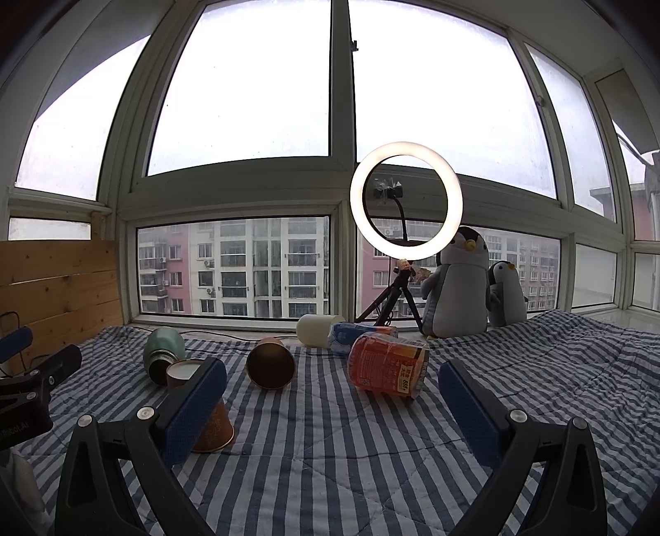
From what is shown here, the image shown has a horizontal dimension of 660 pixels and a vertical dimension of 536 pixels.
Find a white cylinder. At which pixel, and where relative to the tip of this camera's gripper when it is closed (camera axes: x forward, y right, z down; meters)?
(320, 329), offset (0.408, -0.025, 0.056)

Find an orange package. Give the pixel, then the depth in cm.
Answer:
[388,367], 31.2 cm

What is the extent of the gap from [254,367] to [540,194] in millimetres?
1042

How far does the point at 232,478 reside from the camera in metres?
0.171

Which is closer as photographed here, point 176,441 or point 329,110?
point 176,441

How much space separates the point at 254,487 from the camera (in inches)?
6.47

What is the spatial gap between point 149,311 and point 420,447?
2.817ft

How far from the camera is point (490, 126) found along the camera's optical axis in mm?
651

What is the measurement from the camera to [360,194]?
0.559m

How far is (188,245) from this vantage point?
0.675 m

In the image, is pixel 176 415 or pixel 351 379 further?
pixel 351 379

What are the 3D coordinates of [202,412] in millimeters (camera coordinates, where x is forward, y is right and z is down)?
(81, -50, 49)

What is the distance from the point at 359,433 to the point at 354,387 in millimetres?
113

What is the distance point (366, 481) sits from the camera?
0.179 metres

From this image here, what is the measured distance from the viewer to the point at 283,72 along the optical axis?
58.0cm

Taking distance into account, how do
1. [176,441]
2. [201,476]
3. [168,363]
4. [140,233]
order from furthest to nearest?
1. [140,233]
2. [168,363]
3. [201,476]
4. [176,441]

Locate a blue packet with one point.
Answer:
(359,332)

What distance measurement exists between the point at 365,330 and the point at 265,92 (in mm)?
727

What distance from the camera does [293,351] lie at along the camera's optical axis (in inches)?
19.61

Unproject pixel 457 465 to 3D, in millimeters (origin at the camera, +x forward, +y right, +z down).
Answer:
(182, 124, 178)
